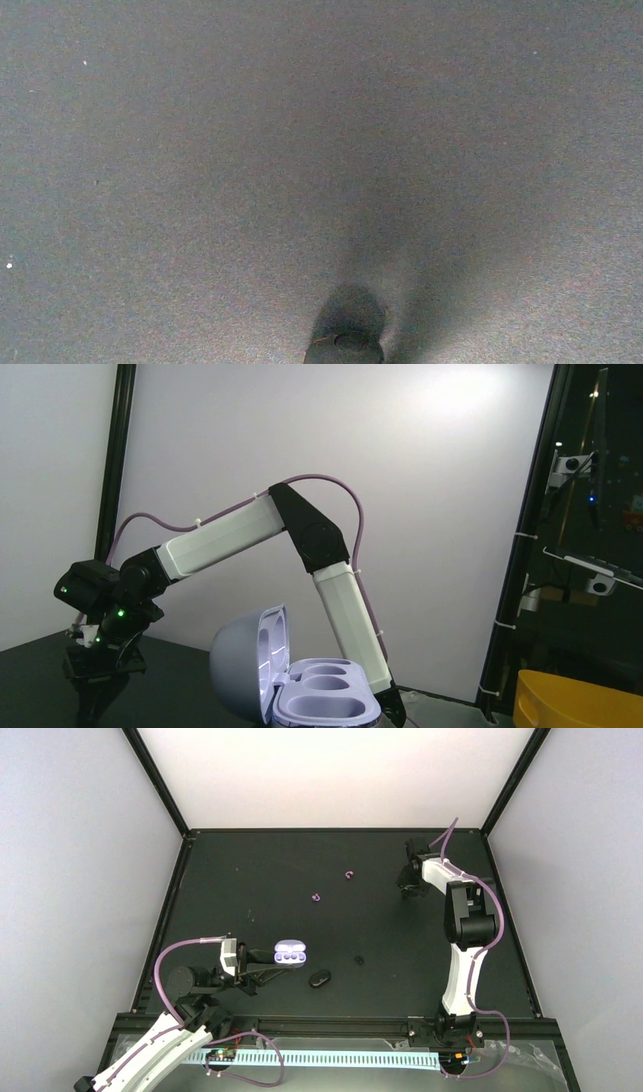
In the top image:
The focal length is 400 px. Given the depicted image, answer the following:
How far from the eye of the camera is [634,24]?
92mm

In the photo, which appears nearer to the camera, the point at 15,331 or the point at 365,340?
the point at 365,340

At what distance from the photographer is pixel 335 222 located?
0.360ft

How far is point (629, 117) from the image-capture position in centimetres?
9.4

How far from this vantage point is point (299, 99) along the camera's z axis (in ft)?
0.357

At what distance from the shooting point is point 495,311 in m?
0.103

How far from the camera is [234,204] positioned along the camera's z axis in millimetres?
115

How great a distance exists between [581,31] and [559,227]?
0.162 feet

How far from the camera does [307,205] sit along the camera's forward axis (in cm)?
11.1

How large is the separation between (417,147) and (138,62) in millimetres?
82

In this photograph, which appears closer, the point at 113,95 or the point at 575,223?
the point at 575,223

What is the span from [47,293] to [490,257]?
0.135m

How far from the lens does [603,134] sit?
95 millimetres

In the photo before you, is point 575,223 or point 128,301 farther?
point 128,301

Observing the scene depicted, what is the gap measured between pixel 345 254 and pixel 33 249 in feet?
0.324

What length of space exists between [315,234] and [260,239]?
0.016 meters

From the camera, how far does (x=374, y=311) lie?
0.361ft

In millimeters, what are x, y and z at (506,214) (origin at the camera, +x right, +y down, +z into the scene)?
(48, 8, 101)

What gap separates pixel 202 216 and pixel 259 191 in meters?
0.019

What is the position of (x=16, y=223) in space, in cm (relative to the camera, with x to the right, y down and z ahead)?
(-9.5, 1.3, 12.8)

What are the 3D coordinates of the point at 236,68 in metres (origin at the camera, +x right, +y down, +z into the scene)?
(-0.023, -0.031, 0.111)
